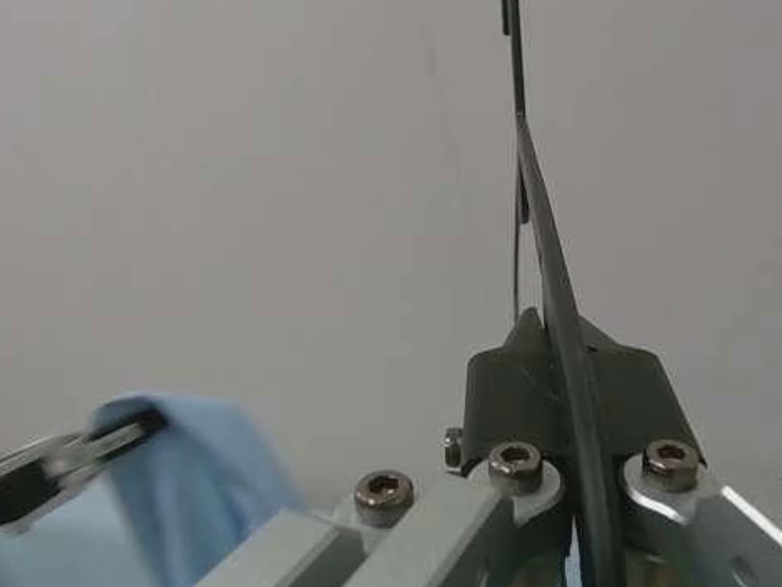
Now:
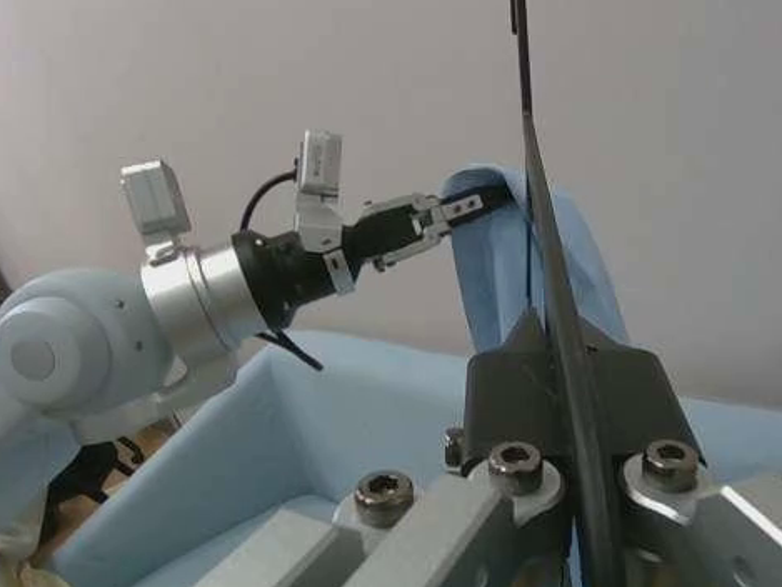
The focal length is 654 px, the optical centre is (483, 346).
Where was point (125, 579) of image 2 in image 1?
out of view
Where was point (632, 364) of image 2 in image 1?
on the gripper
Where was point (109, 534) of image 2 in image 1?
out of view
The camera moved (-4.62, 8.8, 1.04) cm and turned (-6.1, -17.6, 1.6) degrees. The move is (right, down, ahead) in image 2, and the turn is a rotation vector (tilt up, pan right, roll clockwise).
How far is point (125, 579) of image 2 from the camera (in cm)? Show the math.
In image 1: out of view, so can't triangulate
Estimated depth: about 92.0 cm
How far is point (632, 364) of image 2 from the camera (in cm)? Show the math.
In image 1: it moves with the camera, so can't triangulate
Estimated depth: about 16.1 cm
